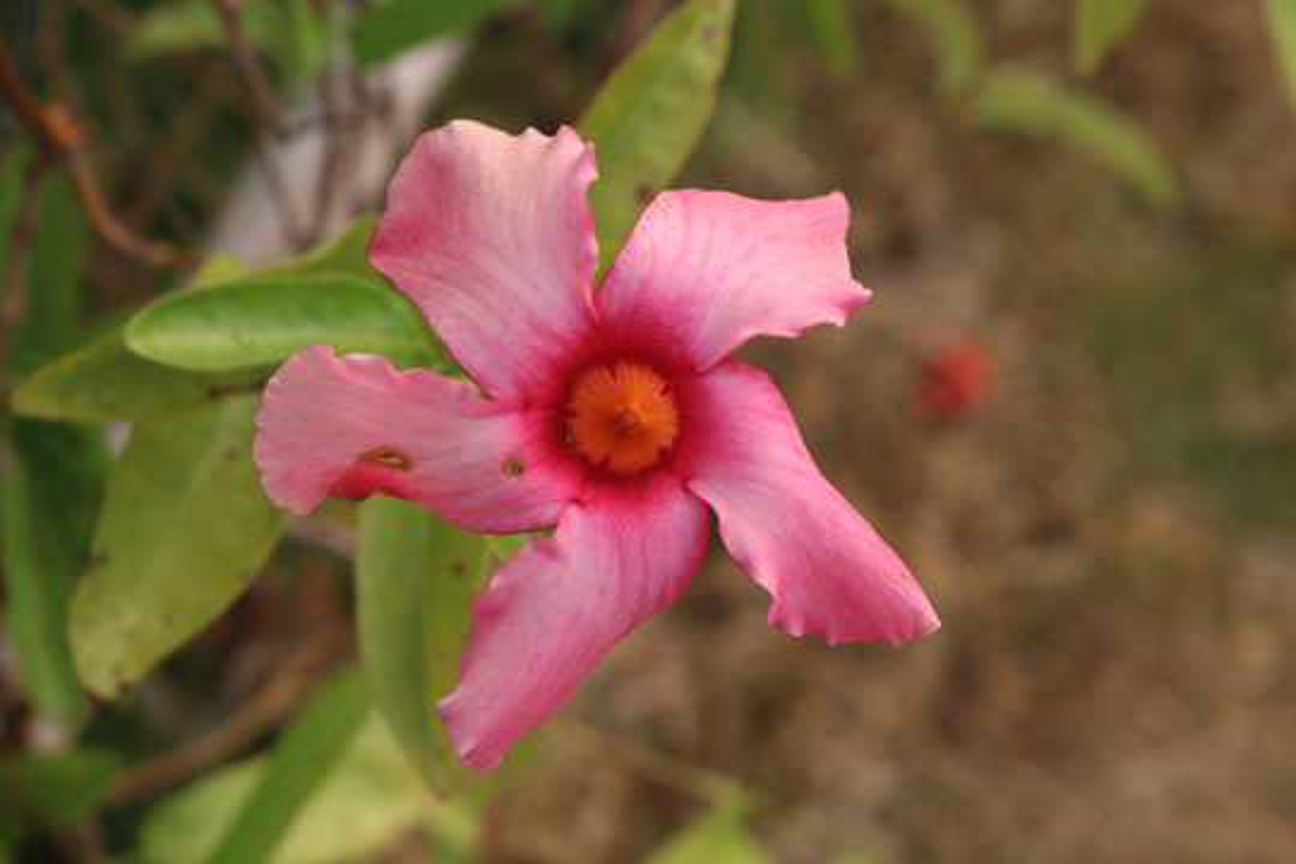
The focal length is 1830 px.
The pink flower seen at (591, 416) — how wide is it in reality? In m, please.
0.068m wide.
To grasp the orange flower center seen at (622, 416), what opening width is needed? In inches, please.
Roughly 0.5in.
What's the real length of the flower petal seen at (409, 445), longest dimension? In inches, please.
That's around 1.3in.
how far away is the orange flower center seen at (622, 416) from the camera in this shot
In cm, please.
Its depth is about 19.8cm.
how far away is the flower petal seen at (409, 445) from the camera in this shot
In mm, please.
That's 182mm.
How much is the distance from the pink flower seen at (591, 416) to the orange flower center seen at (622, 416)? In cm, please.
Around 0.4cm, point to point.
